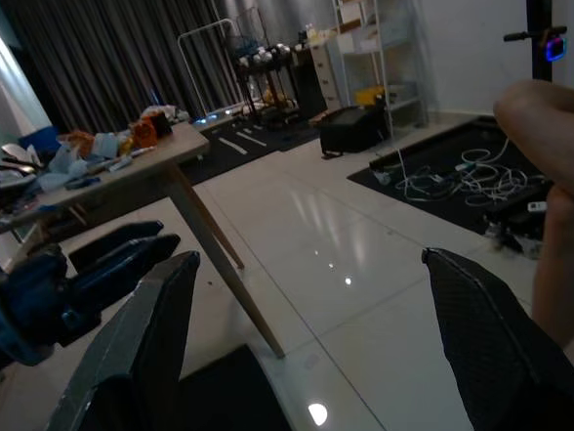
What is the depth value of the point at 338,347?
46.7 in
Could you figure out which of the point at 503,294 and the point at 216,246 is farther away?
The point at 216,246
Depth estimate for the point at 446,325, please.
3.9 in
